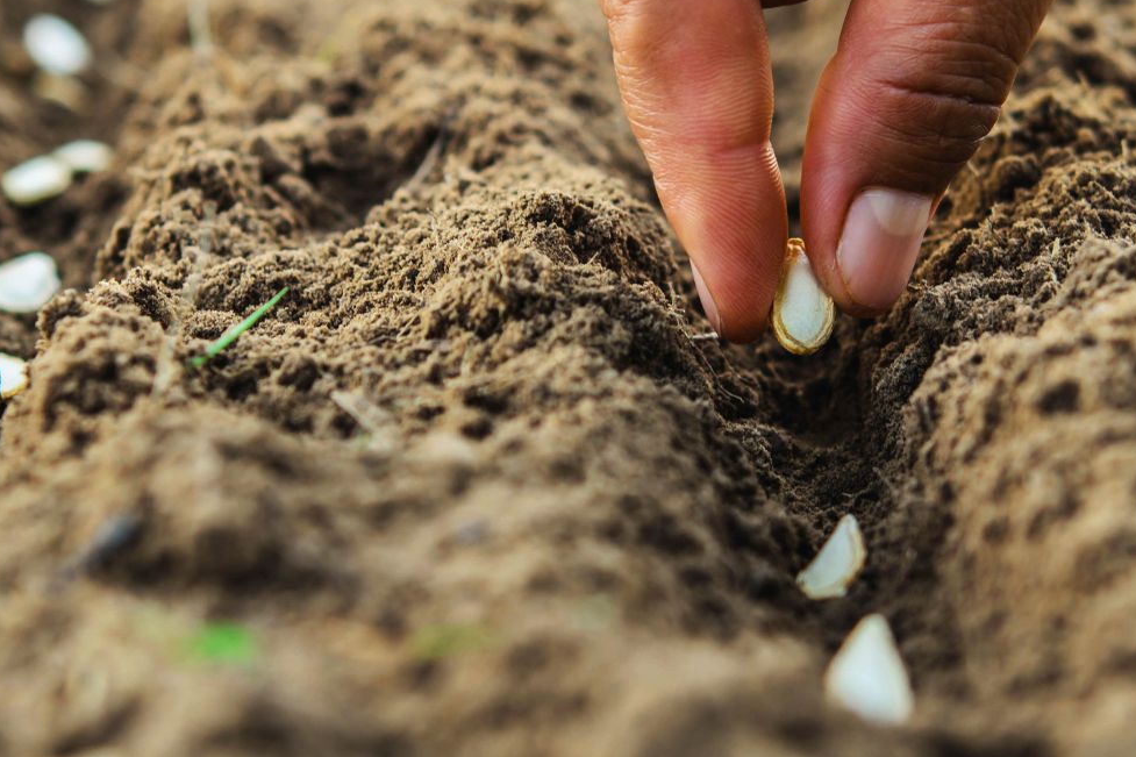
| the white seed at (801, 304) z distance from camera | 0.22 m |
